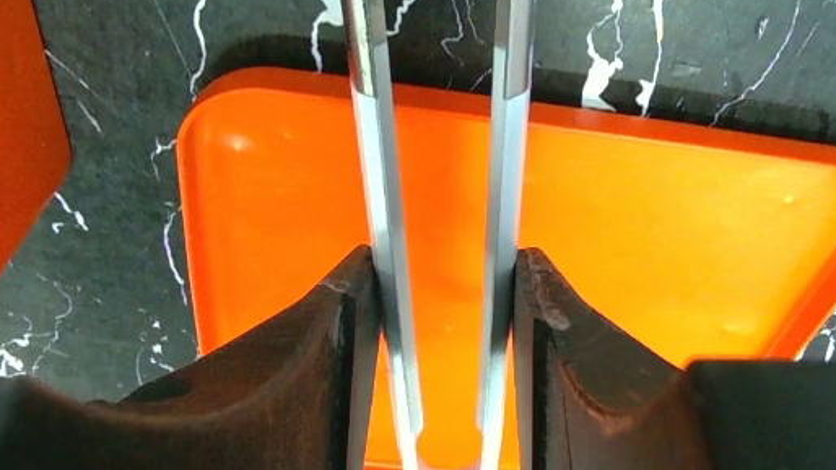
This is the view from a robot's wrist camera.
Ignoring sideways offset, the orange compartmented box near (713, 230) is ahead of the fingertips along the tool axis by 36 mm.
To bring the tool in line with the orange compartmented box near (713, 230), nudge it right.
